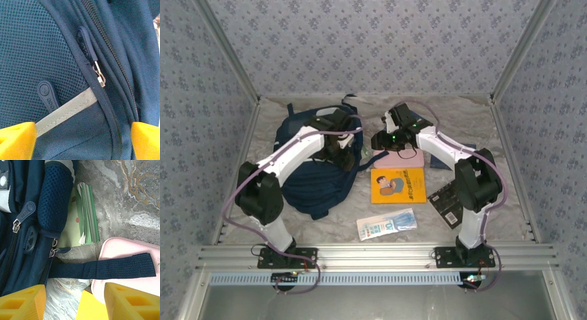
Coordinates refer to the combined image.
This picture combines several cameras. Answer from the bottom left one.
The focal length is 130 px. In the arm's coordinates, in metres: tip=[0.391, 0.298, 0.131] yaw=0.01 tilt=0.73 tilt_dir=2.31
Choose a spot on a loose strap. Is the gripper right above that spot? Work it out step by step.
Loose strap: at (106, 266)
Going straight down, the gripper lands at: (106, 272)
Error right in the picture ≈ -0.001 m
Error up in the picture ≈ 0.007 m
Picture right, in the arm's axes = (cos(yaw), sin(yaw)) = (cos(0.01), sin(0.01)) = (1.000, 0.010)
Picture up, in the arm's axes = (-sin(yaw), cos(yaw)) = (-0.010, 1.000)
Move = error right × picture right + error up × picture up = -0.001 × (1.000, 0.010) + 0.007 × (-0.010, 1.000) = (-0.001, 0.007) m
Goal = tip + move = (0.391, 0.298) + (-0.001, 0.007) = (0.390, 0.305) m
Length of the move = √((-0.001)² + 0.007²) = 0.007 m
Lined up (within 0.02 m)? 0.007 < 0.02, so yes
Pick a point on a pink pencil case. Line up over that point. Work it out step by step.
Pink pencil case: at (132, 250)
Going straight down, the gripper lands at: (106, 272)
Error right in the picture ≈ 0.029 m
Error up in the picture ≈ 0.027 m
Picture right, in the arm's axes = (cos(yaw), sin(yaw)) = (cos(0.01), sin(0.01)) = (1.000, 0.010)
Picture up, in the arm's axes = (-sin(yaw), cos(yaw)) = (-0.010, 1.000)
Move = error right × picture right + error up × picture up = 0.029 × (1.000, 0.010) + 0.027 × (-0.010, 1.000) = (0.029, 0.027) m
Goal = tip + move = (0.391, 0.298) + (0.029, 0.027) = (0.420, 0.325) m
Length of the move = √(0.029² + 0.027²) = 0.040 m
Lined up before the move (within 0.02 m)? 0.040 ≥ 0.02, so no
